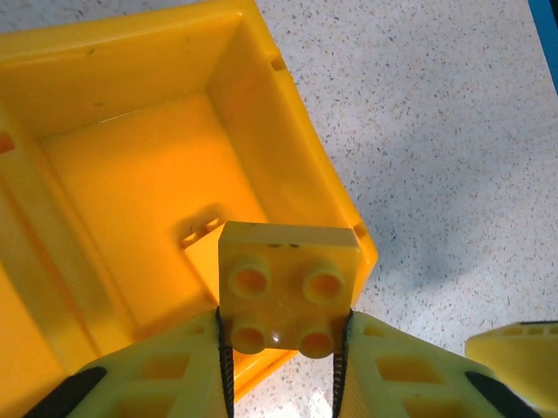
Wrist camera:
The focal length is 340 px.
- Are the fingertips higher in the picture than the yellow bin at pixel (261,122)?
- No.
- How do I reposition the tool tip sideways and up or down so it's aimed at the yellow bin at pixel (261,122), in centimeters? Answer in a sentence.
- Getting the TCP in line with the yellow bin takes 1.2 centimeters to the left and 3.3 centimeters up.
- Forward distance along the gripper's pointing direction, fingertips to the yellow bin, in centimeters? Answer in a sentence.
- The along-axis distance from the fingertips to the yellow bin works out to 10.8 centimeters.
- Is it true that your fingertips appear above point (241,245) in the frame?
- No.
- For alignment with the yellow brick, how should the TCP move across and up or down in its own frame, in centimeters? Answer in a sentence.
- In the plane normal to the approach direction, the tool must move to align with the yellow brick by 0.1 centimeters to the right and 2.1 centimeters up.
